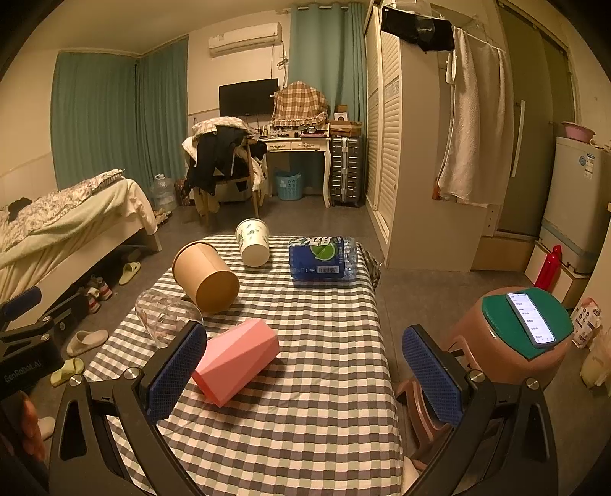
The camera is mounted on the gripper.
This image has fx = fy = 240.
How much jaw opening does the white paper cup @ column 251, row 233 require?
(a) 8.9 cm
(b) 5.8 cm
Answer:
b
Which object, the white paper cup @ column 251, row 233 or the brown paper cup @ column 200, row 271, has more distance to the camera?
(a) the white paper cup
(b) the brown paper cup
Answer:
a
